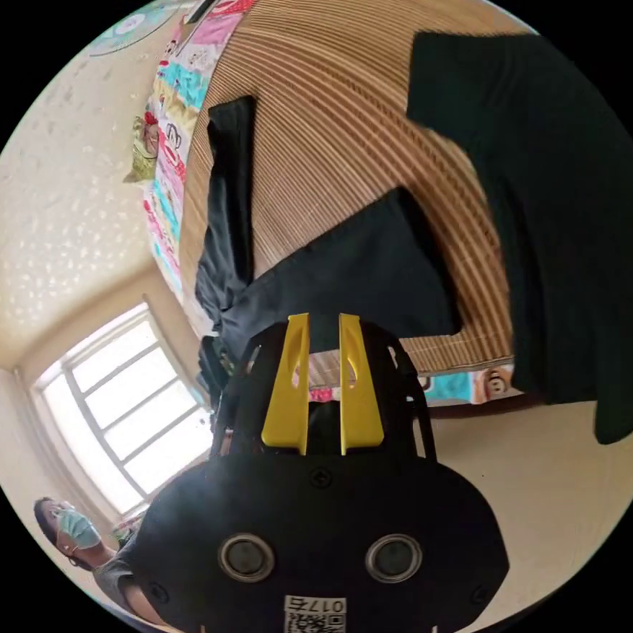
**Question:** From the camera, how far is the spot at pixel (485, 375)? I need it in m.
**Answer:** around 0.189 metres

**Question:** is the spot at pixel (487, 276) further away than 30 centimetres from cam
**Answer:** no

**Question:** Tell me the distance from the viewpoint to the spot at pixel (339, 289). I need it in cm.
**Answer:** around 28.0 centimetres

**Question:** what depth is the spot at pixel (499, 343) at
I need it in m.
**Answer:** around 0.165 metres

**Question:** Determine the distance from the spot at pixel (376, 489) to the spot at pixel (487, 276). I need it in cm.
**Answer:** around 20.4 centimetres

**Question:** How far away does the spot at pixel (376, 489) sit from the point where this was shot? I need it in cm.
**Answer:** around 3.9 centimetres

